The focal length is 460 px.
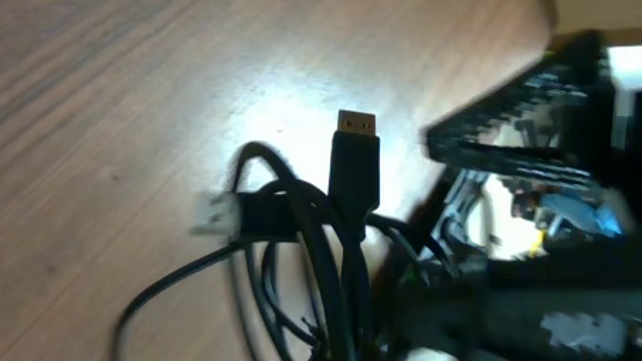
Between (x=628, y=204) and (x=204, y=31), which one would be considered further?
(x=204, y=31)

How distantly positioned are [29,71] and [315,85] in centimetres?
20.5

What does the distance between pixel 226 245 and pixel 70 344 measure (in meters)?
0.116

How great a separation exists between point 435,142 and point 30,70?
219 millimetres

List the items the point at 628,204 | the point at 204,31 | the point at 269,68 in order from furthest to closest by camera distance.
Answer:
the point at 269,68 > the point at 204,31 > the point at 628,204

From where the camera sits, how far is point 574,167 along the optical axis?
0.187 meters

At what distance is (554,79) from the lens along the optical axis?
0.575 feet

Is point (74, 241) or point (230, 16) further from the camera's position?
point (230, 16)

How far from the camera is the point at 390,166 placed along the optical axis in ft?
1.558

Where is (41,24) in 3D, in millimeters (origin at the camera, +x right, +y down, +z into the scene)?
(-150, -84, 263)

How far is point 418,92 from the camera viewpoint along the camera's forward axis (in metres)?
0.496

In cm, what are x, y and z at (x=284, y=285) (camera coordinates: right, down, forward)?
(-3.1, 8.9, 39.2)

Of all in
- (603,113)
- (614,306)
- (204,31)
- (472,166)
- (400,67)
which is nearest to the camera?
(614,306)

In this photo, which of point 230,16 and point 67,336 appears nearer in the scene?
point 67,336

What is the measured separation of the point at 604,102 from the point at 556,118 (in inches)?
0.73

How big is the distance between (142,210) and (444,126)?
0.676 ft

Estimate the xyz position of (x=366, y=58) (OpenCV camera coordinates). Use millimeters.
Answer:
(43, -114, 436)

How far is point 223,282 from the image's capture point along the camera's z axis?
35.2cm

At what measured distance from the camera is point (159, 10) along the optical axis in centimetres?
30.5

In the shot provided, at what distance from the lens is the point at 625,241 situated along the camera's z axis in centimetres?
8.9

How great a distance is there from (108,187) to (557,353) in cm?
26.5

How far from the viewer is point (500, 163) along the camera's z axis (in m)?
0.196

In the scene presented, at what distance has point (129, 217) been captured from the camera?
0.302 metres
